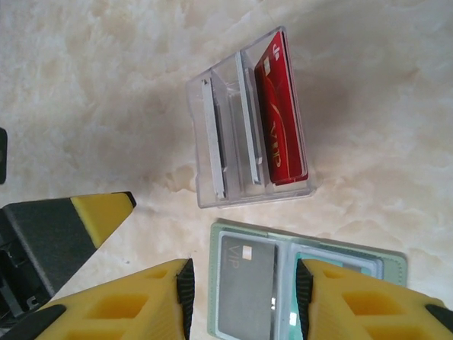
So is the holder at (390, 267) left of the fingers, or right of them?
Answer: right
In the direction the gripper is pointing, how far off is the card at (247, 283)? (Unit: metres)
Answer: roughly 0.113 m
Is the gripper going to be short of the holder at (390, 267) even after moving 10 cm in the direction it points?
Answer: no
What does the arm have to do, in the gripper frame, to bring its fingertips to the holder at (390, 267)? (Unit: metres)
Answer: right: 0.098 m, down: 0.079 m and forward: 0.079 m
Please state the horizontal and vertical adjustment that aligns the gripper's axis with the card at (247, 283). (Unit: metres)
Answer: right: 0.003 m and down: 0.130 m
